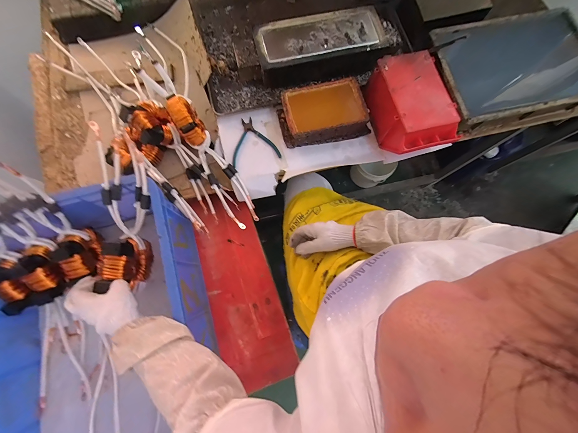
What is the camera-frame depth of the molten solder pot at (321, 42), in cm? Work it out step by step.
Edges: (257, 56), (385, 34)
Real size parallel to the image plane ≈ 35.9 cm
Size in the image = √((385 − 257)² + (56 − 34)²) = 130 px
Focal length ≈ 250 px
Depth = focal length × real size ÷ size in the image = 250 × 35.9 ÷ 130 = 69.0 cm
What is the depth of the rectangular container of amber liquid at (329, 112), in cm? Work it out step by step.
Edges: (279, 122), (366, 104)
Real size parallel to the image plane ≈ 23.1 cm
Size in the image = √((366 − 279)² + (122 − 104)²) = 89 px
Depth = focal length × real size ÷ size in the image = 250 × 23.1 ÷ 89 = 64.9 cm
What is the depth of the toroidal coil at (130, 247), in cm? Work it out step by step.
Edges: (96, 123), (102, 293)
Real size parallel to the image plane ≈ 34.2 cm
Size in the image = √((102 − 96)² + (293 − 123)²) = 170 px
Depth = focal length × real size ÷ size in the image = 250 × 34.2 ÷ 170 = 50.3 cm
